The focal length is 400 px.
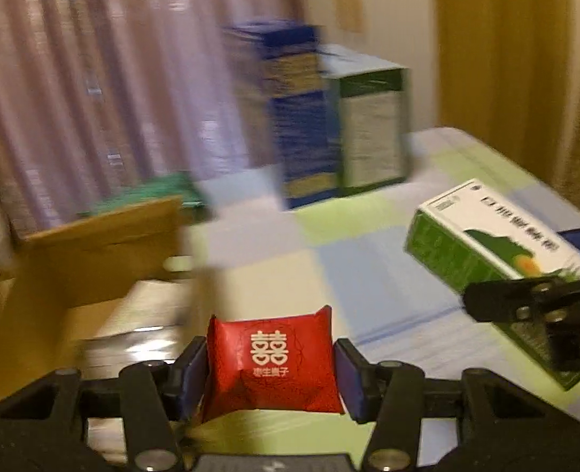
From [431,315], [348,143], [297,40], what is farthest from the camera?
[348,143]

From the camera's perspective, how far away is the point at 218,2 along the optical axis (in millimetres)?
1193

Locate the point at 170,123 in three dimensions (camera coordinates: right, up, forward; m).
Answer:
(-0.438, 0.418, 1.385)

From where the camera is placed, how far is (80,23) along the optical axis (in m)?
1.07

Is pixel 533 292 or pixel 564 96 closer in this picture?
pixel 533 292

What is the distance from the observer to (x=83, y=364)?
32.3 centimetres

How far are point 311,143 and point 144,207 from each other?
0.829ft

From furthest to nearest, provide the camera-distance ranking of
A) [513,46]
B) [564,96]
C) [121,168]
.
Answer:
[121,168], [564,96], [513,46]

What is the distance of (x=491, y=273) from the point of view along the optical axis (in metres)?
0.17

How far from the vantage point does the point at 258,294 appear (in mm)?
464

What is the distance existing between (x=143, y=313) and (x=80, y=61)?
3.762ft

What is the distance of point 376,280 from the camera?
0.46m

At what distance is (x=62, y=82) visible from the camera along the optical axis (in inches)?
45.56

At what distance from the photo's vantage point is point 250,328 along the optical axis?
0.451ft

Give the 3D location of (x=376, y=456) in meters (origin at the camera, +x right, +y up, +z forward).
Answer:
(0.015, -0.038, 0.061)

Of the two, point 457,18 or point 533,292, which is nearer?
point 533,292

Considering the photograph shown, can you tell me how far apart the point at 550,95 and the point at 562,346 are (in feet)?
3.30

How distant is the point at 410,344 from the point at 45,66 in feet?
4.61

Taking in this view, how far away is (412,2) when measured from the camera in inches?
27.56

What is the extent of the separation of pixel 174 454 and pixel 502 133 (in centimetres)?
99.3

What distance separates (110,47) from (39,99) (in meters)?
0.32

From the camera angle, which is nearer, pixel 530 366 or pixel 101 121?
pixel 530 366

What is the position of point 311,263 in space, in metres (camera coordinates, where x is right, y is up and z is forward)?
(0.027, -0.034, 0.499)
